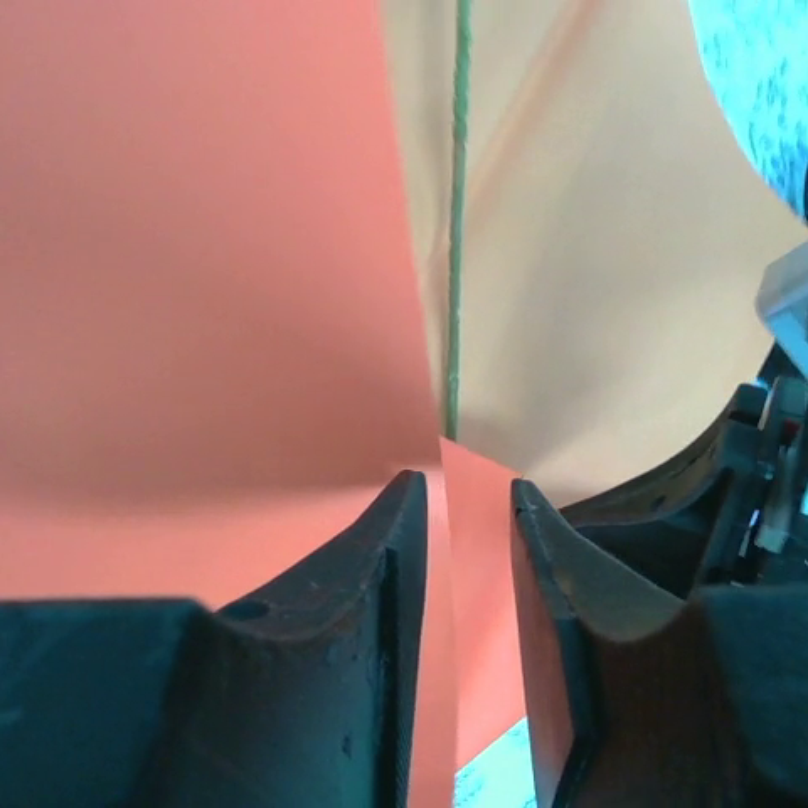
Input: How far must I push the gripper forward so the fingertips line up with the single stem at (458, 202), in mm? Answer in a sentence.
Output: Along the tool axis, the single stem at (458, 202) sits beyond the tool tip by 170 millimeters.
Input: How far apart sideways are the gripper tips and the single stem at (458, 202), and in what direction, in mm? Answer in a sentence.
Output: The side-to-side move that centers the gripper on the single stem at (458, 202) is 5 millimeters to the left.
